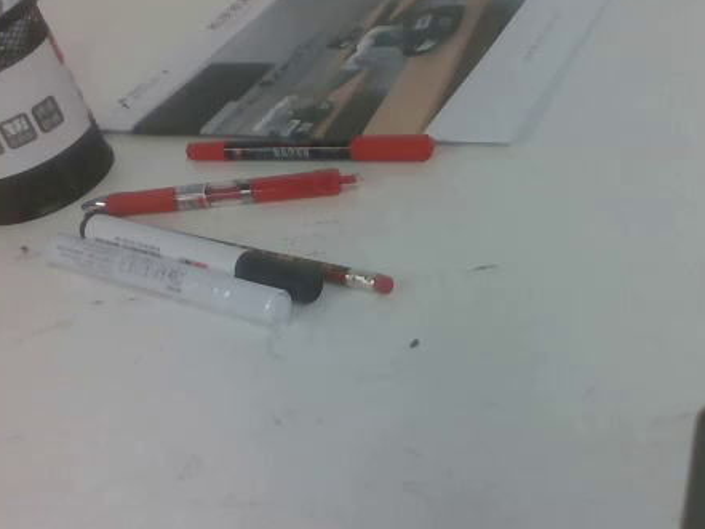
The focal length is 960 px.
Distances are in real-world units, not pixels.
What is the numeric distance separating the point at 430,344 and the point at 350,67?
0.841 feet

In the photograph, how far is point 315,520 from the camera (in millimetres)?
311

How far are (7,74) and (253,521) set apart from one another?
286mm

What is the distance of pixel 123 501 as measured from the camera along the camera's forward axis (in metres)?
0.343

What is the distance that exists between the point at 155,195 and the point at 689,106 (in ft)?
0.856

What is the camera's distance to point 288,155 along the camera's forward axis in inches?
19.86

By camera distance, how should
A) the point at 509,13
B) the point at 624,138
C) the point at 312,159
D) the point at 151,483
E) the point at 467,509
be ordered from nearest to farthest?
the point at 467,509 < the point at 151,483 < the point at 624,138 < the point at 312,159 < the point at 509,13

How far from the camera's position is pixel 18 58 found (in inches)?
19.44

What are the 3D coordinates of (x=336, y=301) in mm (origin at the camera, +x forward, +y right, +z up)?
(400, -7, -15)

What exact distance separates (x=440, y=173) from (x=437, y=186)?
0.035 ft

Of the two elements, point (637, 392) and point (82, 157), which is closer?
point (637, 392)

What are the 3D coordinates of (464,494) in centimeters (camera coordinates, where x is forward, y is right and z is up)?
(30.2, 3.5, -7.3)

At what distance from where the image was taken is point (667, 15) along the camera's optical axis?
0.517 meters

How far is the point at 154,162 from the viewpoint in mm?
549

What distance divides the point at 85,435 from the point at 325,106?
24.3cm

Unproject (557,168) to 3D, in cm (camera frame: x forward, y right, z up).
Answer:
(43.2, 9.2, 4.3)

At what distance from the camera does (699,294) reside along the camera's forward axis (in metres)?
0.343

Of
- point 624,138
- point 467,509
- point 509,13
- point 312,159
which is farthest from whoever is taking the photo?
point 509,13

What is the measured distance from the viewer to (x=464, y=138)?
47.3 centimetres

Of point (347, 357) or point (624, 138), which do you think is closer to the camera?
point (347, 357)

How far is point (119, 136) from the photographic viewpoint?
589 millimetres

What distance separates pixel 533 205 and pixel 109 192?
244 millimetres

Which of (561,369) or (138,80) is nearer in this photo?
(561,369)
